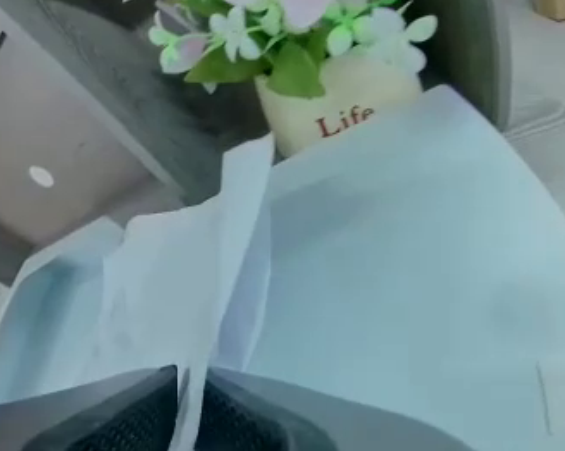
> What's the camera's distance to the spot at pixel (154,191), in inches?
13.3 in
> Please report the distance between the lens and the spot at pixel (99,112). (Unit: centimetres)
13.9 cm
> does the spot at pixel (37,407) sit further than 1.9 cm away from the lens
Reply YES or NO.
YES
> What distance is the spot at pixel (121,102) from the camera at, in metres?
0.158 m
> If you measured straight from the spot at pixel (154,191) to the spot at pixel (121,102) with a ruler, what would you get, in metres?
0.198 m
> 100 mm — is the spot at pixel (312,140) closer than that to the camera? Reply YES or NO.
NO
